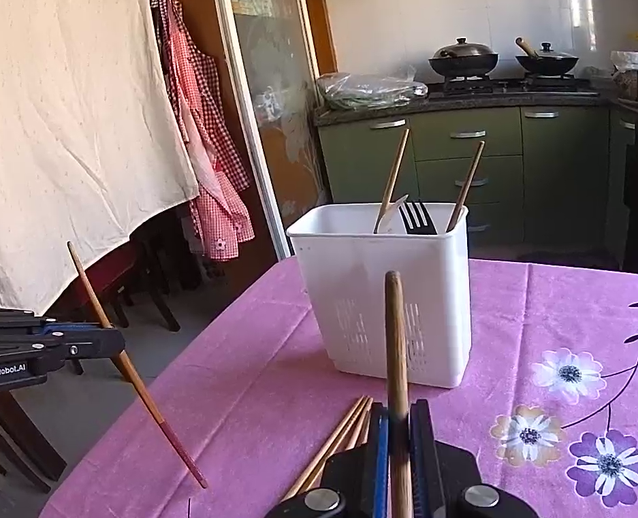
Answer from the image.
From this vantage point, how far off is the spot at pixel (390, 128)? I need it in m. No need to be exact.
1.7
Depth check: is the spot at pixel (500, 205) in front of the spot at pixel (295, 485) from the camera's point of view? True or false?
false
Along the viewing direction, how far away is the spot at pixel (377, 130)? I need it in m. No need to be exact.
1.8
